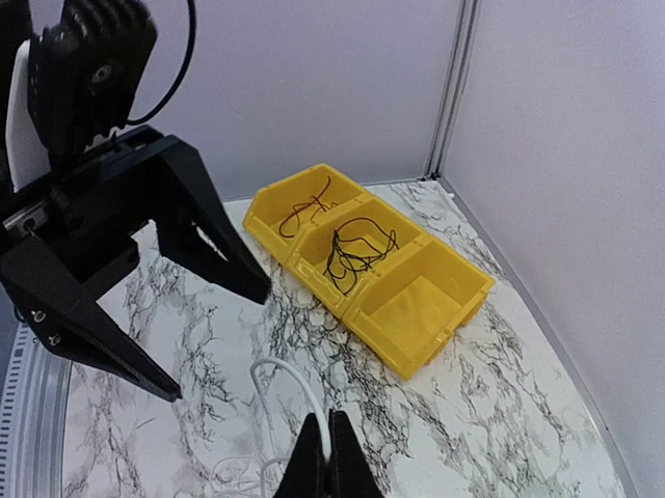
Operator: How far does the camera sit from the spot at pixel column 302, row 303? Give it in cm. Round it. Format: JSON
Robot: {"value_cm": 51}
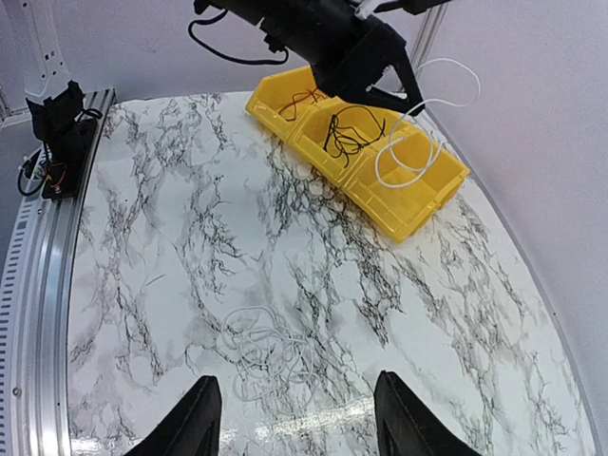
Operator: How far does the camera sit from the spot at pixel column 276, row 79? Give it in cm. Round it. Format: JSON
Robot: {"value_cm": 56}
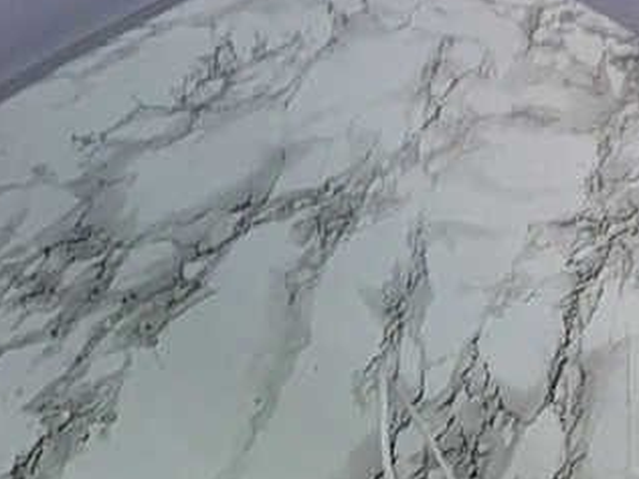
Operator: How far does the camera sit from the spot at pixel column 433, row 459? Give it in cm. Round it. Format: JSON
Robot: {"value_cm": 31}
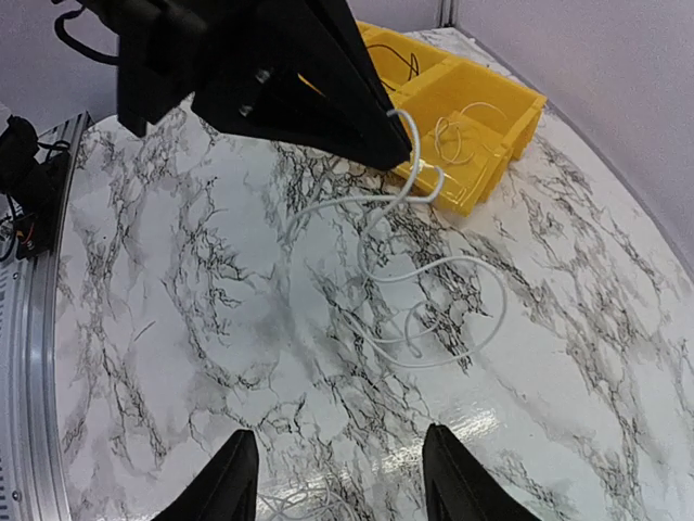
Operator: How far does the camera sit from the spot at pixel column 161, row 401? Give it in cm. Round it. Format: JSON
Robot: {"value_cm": 29}
